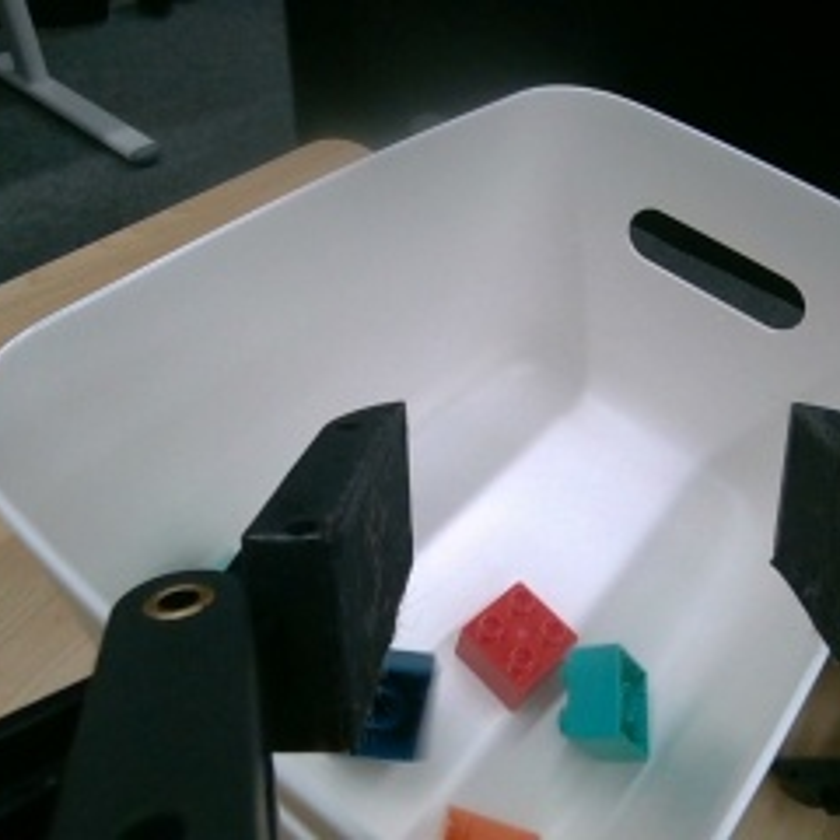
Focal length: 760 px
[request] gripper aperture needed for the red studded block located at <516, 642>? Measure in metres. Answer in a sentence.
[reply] The red studded block located at <516, 642> is approximately 0.033 m in width.
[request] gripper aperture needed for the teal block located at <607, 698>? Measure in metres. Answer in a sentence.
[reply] The teal block located at <607, 698> is approximately 0.028 m in width.
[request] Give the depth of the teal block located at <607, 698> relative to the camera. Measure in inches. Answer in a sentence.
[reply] Along the camera's viewing axis, the teal block located at <607, 698> is 10.0 in out.
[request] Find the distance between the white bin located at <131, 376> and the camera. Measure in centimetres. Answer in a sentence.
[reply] The white bin located at <131, 376> is at a depth of 19.9 cm.
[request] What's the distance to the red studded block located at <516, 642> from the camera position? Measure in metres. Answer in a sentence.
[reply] The z-distance from the camera to the red studded block located at <516, 642> is 0.269 m.
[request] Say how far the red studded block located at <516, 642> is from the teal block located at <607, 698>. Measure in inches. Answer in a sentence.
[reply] The estimated distance from the teal block located at <607, 698> to the red studded block located at <516, 642> is 1.5 in.
